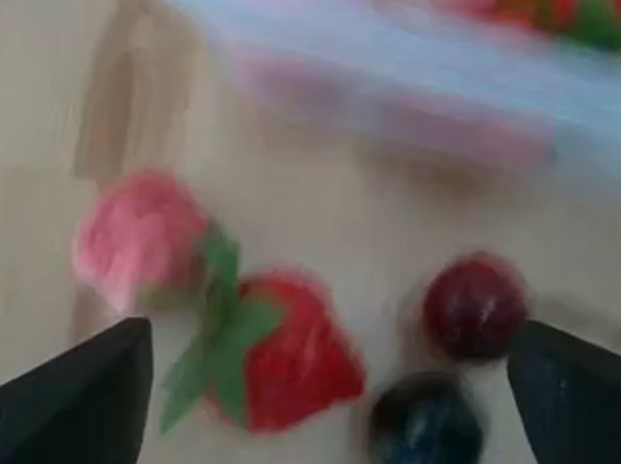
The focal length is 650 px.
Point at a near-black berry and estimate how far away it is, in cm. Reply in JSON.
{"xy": [427, 433], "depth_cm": 12.1}
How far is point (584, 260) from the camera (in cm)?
15.4
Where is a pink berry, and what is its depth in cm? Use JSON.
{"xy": [145, 238], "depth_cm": 12.5}
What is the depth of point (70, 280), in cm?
13.8
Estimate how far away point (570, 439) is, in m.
0.089
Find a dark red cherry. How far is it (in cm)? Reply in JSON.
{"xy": [473, 306], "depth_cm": 13.0}
